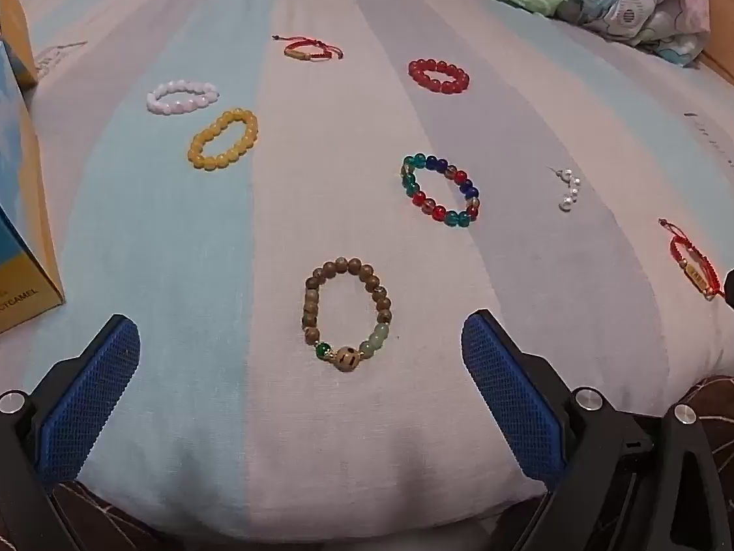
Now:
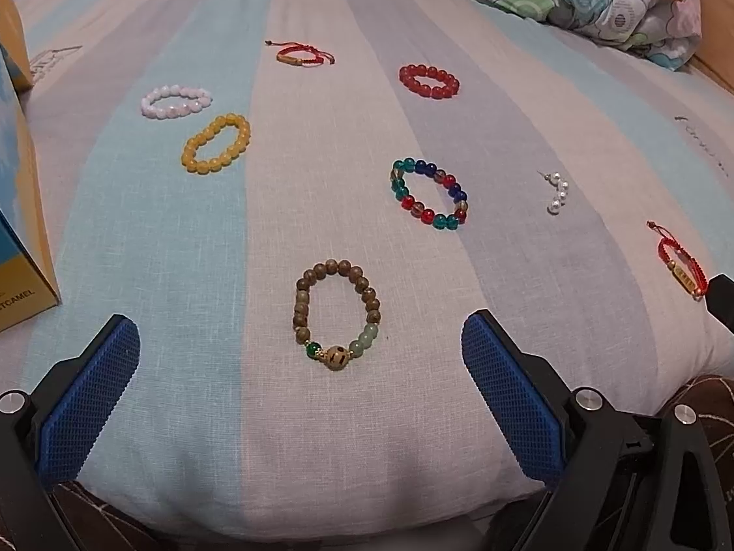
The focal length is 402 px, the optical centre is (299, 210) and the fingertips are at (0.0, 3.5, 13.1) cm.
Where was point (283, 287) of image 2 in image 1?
[290, 286]
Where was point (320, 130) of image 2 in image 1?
[328, 125]
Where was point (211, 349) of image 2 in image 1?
[216, 350]
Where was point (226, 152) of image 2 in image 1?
[233, 147]
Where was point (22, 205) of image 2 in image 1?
[25, 203]
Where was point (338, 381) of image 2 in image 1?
[347, 382]
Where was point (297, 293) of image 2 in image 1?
[306, 293]
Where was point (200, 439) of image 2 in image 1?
[204, 441]
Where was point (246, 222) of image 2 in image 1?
[253, 220]
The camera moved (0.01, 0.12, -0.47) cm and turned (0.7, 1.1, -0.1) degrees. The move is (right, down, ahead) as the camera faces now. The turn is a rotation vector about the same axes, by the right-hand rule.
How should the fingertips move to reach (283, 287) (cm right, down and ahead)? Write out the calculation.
Match in image 1: (290, 286)
Lens distortion: small
Without the rotation = (290, 286) rotated by (-0.7, -1.1, 0.1) degrees = (282, 291)
Shift in y = 291 − 287 = 4 px, too small to triangulate
Estimated depth ≈ 23.9 cm
Right of the camera = (x − centre x) × depth / focal length = (283 − 299) × 23.9 / 402 = -1.0 cm
Down from the camera = (y − centre y) × depth / focal length = (287 − 210) × 23.9 / 402 = 4.6 cm
From the fingertips = (right, down, depth) − fingertips = (-1.0, 4.6, 23.9) − (0.0, 3.5, 13.1) = (-1.0, 1.1, 10.8) cm
Would closing now pinch that exact spot? no
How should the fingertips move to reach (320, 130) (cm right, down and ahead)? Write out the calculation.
Match in image 1: (328, 125)
Lens distortion: small
Without the rotation = (328, 125) rotated by (-0.7, -1.1, 0.1) degrees = (320, 130)
Shift in x = 320 − 320 = 0 px, too small to triangulate
Estimated depth ≈ 35.4 cm
Right of the camera ≈ 1.9 cm
Down from the camera ≈ -7.2 cm
From the fingertips = (right, down, depth) − fingertips = (1.9, -7.2, 35.4) − (0.0, 3.5, 13.1) = (1.9, -10.7, 22.3) cm
Would closing now pinch that exact spot? no
